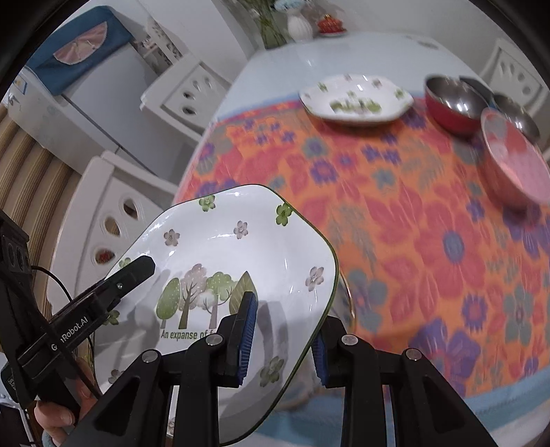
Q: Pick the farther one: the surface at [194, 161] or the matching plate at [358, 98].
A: The surface at [194, 161].
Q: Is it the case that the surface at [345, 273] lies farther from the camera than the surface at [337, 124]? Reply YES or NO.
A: NO.
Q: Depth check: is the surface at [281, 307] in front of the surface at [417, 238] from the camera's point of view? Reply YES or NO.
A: YES.
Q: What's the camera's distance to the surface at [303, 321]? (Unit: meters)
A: 0.101 m.
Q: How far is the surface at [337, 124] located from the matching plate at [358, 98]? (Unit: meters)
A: 0.095 m.
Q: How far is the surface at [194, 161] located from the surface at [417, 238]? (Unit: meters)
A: 0.409 m.
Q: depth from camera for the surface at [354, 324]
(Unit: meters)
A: 0.187 m.
